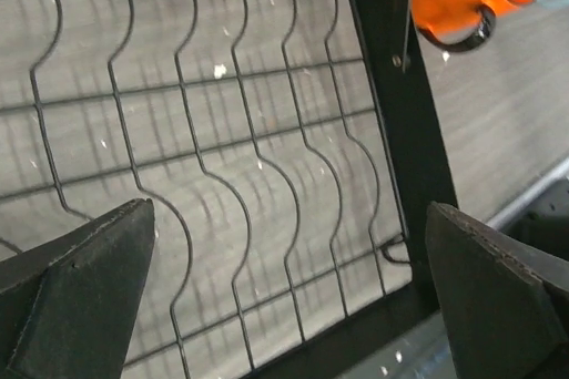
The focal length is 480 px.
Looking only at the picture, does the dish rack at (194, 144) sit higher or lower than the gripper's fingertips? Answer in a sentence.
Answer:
In the picture, the dish rack at (194, 144) appears higher than the gripper's fingertips.
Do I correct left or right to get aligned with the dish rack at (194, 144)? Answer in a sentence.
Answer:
In the photo, the dish rack at (194, 144) is found to the left of the gripper.
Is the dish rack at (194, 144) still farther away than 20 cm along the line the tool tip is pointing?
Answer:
Nope.
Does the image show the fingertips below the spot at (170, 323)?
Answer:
Nope.
